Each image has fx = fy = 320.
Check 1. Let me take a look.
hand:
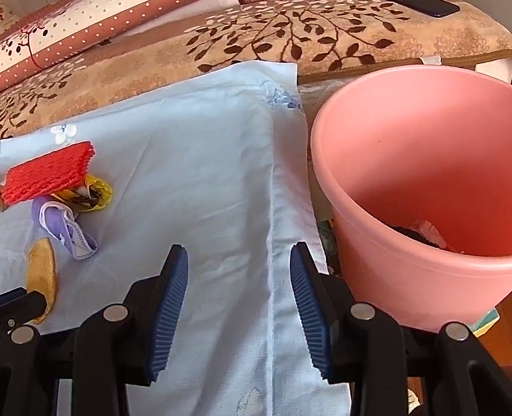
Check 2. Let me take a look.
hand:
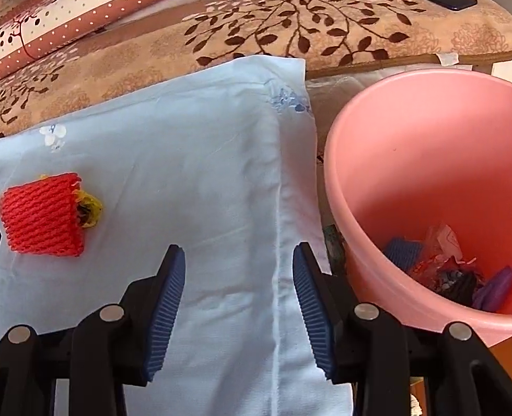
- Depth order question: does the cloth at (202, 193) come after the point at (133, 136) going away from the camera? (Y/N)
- N
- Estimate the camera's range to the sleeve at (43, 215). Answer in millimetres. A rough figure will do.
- Maybe 215 millimeters.
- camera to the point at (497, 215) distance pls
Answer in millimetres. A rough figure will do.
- Estimated at 265 millimeters.
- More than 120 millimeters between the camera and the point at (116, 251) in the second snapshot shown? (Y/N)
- Y
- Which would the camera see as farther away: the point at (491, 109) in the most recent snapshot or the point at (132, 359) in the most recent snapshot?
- The point at (491, 109) in the most recent snapshot is further away.
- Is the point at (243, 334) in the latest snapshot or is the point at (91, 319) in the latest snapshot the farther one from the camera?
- The point at (243, 334) in the latest snapshot is more distant.
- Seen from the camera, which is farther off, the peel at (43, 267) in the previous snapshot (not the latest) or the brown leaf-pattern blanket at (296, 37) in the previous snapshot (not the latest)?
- It would be the brown leaf-pattern blanket.
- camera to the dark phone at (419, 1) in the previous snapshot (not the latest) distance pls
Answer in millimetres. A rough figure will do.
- Depth: 412 millimeters.
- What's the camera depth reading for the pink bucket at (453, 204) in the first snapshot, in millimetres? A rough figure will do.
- Its depth is about 331 millimeters.
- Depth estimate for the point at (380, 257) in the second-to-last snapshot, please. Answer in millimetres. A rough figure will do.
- I'd estimate 171 millimeters.
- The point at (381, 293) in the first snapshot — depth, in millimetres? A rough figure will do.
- Around 214 millimeters.
